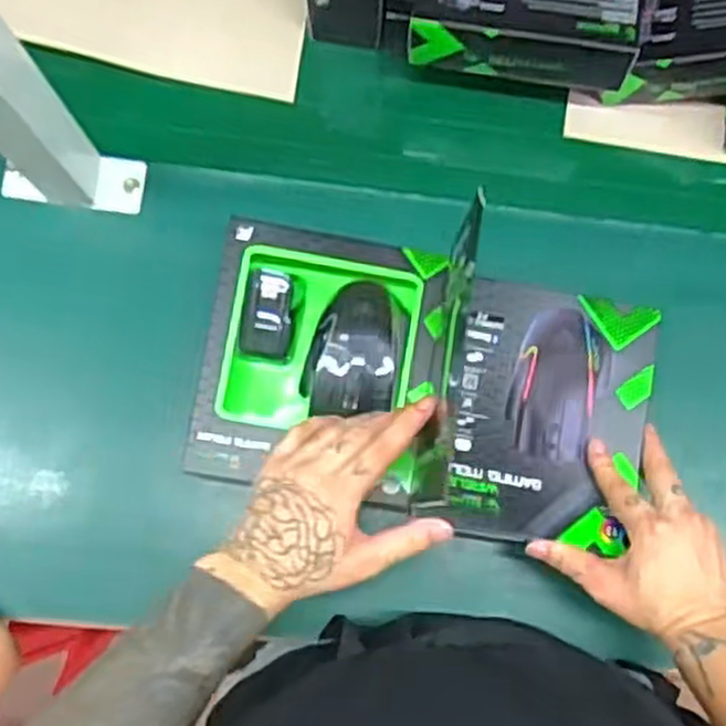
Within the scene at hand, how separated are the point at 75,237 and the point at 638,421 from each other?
0.436 meters

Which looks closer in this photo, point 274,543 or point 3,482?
point 274,543

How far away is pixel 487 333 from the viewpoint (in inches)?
24.11

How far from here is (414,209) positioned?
67.7 centimetres

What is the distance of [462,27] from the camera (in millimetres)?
604

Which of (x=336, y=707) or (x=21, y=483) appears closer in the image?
(x=336, y=707)

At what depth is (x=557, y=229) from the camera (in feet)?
2.176

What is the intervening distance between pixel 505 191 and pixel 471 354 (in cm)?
24.6

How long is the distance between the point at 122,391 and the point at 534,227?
339mm

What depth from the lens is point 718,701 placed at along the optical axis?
46.9 centimetres

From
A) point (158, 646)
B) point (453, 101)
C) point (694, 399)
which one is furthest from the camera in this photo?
point (453, 101)

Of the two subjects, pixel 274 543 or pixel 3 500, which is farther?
pixel 3 500

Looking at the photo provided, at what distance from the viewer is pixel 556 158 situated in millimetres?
772

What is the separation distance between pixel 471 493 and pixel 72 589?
0.312 m

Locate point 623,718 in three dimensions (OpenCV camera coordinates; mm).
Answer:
(122, 167, 380)

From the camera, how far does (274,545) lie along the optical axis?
1.690 ft

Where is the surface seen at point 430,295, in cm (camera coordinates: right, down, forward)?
(4.9, -4.6, 61.7)

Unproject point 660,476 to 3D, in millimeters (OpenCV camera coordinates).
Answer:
(204, 78, 569)

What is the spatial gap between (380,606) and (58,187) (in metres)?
0.382

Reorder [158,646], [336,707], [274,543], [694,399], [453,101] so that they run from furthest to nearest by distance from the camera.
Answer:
[453,101]
[694,399]
[274,543]
[158,646]
[336,707]

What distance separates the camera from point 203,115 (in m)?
0.777

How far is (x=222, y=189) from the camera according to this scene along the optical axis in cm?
69.4

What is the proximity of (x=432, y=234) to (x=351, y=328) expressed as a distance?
0.107m
